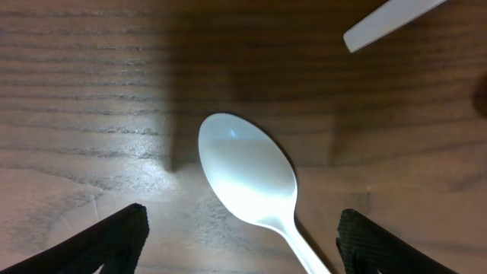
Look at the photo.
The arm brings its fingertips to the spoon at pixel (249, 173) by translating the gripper 0.4 cm to the right, 0.7 cm up and 2.6 cm forward.
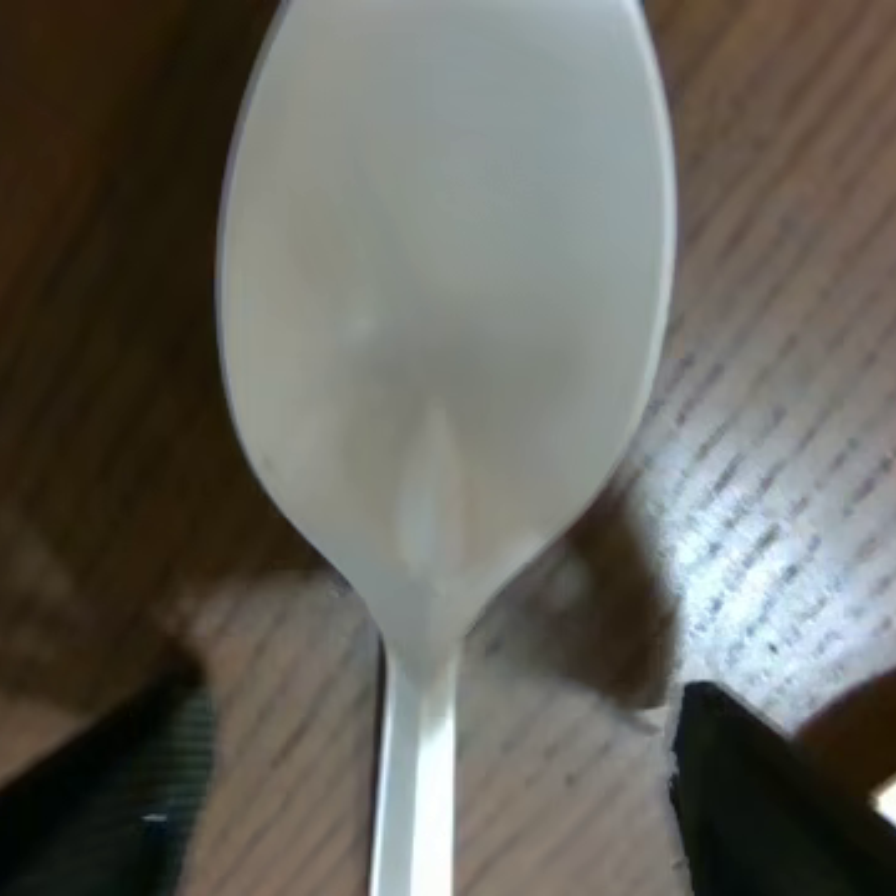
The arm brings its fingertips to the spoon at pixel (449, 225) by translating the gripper 0.1 cm to the right, 5.8 cm up and 0.5 cm forward.
